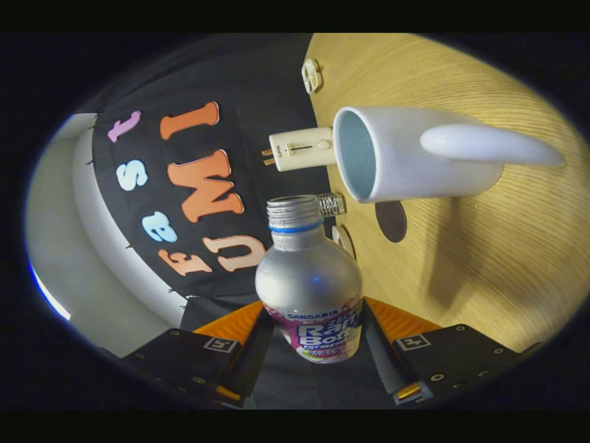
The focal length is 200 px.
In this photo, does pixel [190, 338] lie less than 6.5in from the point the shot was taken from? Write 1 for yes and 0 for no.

1

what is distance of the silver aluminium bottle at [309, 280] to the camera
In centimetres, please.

9.5cm

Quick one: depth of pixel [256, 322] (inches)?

4.0in

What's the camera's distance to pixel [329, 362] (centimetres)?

11.8cm

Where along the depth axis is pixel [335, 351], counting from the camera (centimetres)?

11.1cm

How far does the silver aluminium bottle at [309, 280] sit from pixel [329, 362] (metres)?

0.097m

